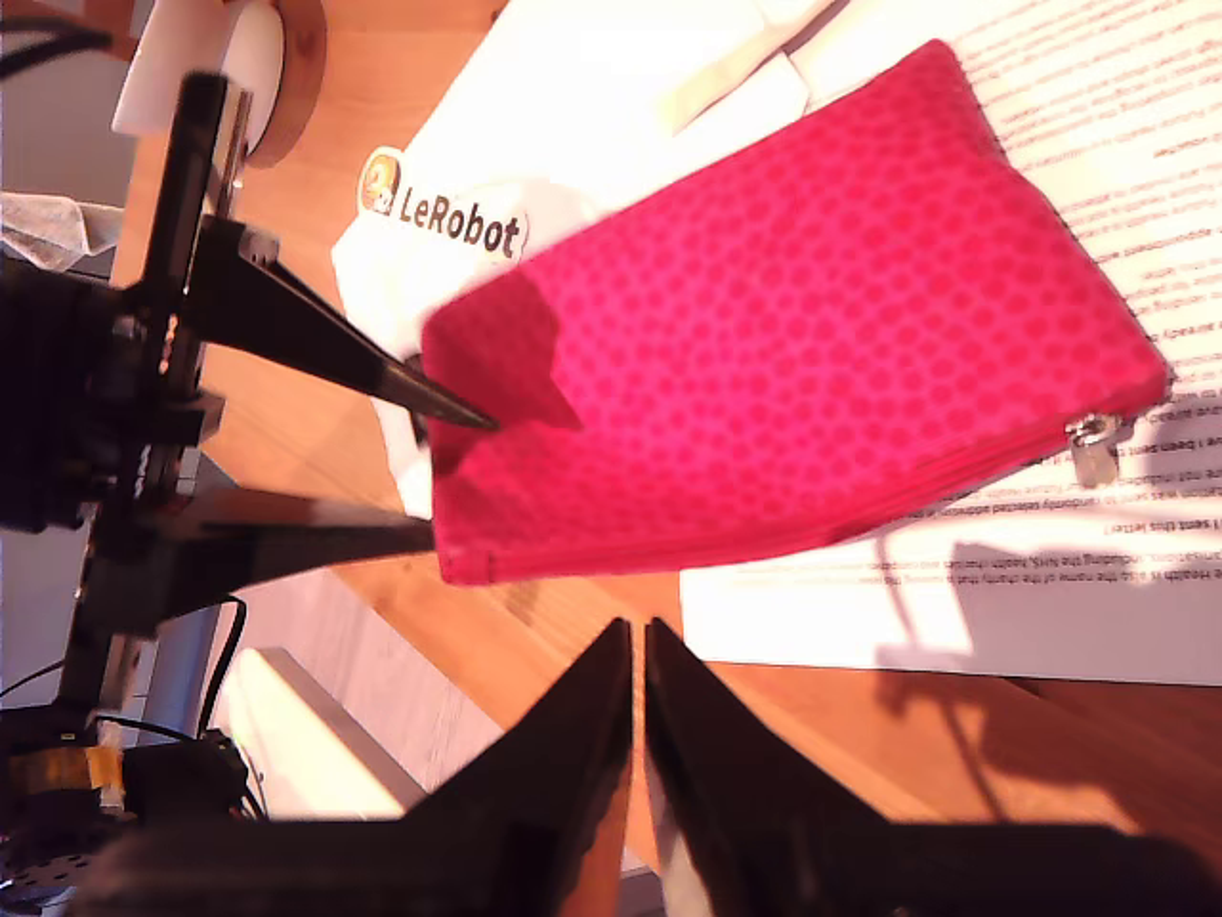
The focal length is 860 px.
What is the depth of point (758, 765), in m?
0.087
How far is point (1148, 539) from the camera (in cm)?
23.1
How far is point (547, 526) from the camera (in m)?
0.246
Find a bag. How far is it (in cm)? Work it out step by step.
Pixel: (850, 323)
Edge pixels: (439, 549), (1056, 217)
Size in pixels = sqrt((1056 - 439)^2 + (549 - 217)^2) = 701 px
True size ≈ 18.4 cm
Distance from the camera = focal length * true size / size in pixels = 860 * 18.4 / 701 = 22.6 cm
